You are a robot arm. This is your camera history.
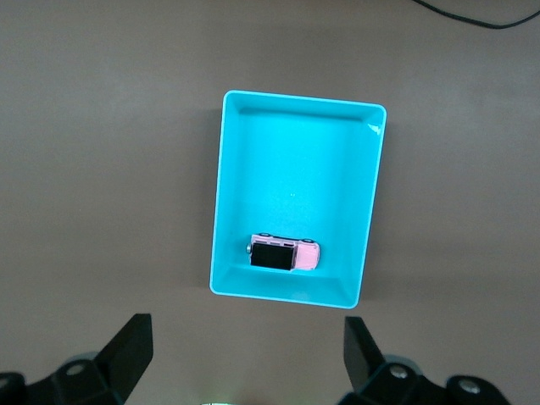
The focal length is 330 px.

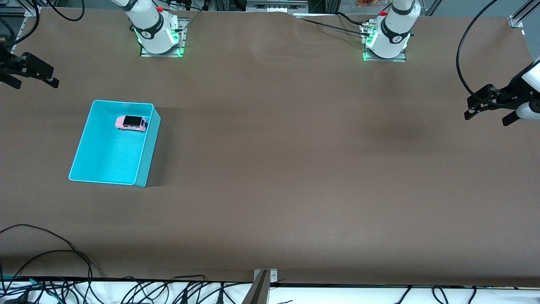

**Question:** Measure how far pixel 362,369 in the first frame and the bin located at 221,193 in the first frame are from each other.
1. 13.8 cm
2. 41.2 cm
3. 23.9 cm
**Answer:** 2.

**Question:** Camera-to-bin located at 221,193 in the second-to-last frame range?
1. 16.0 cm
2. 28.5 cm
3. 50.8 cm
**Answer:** 3.

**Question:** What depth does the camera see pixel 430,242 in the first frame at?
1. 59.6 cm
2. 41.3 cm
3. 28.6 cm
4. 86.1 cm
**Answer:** 1.

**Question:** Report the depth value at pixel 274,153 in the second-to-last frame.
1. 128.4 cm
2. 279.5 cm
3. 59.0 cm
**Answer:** 3.

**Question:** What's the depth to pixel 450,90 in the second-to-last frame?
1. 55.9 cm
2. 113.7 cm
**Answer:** 1.

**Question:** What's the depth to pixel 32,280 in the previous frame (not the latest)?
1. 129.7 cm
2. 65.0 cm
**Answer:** 2.

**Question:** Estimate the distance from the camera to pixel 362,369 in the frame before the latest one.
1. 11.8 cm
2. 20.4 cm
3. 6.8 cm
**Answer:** 1.

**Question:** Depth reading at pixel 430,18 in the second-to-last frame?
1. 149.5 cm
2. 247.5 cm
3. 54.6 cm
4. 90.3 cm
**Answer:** 3.

